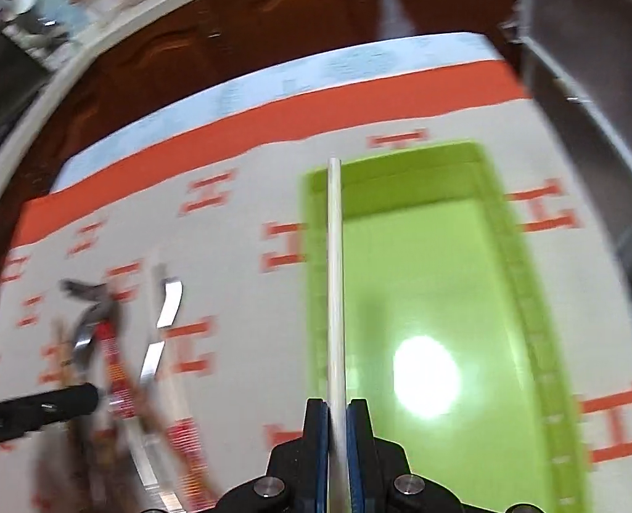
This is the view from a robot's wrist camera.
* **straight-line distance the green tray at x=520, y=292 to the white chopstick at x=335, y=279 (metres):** 0.11
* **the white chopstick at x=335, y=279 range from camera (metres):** 0.13
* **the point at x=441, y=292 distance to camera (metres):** 0.22
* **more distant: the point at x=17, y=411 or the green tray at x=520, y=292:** green tray at x=520, y=292
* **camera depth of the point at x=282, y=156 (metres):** 0.34
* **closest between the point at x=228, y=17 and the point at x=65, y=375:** point at x=65, y=375
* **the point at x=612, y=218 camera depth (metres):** 0.60
